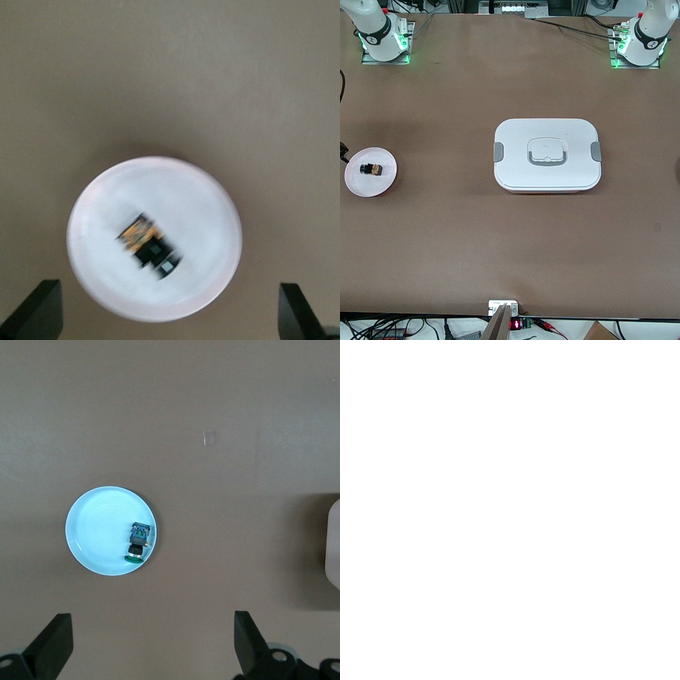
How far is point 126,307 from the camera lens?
0.425 meters

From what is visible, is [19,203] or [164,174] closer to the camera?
[164,174]

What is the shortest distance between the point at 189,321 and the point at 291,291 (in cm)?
33.0

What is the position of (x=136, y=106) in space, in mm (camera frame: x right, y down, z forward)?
(-36, -68, 397)

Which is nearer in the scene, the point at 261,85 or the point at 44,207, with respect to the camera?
the point at 261,85

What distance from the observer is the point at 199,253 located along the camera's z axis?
416 mm

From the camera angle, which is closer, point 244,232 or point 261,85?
point 261,85

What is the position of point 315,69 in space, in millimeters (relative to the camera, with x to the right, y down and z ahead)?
(152, -106, 372)

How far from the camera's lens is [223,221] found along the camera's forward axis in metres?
0.403

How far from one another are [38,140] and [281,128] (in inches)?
10.36

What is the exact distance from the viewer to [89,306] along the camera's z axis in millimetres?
444

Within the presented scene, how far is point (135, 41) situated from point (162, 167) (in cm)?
13.5

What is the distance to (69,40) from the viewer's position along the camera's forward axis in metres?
0.390

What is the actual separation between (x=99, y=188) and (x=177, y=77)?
5.73 inches

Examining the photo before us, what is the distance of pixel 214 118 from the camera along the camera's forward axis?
1.283 ft

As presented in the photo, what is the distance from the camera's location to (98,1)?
380 millimetres

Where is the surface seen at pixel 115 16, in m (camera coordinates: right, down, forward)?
(-0.056, -0.159, 0.382)

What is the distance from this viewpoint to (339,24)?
36.2cm

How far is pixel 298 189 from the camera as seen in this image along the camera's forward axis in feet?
1.301

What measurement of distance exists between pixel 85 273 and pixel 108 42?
9.98 inches

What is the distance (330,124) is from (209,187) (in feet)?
0.480
